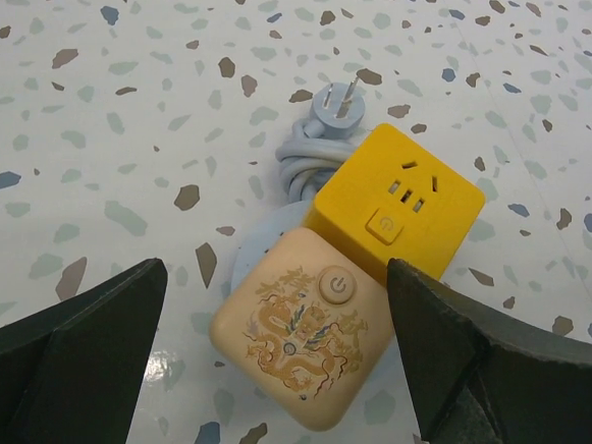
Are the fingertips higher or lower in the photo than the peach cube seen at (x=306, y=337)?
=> Higher.
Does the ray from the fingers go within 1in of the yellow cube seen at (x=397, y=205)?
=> No.
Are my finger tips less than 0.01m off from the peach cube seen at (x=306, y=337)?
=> No.
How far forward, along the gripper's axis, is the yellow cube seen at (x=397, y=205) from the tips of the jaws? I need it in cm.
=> Approximately 2.8cm.
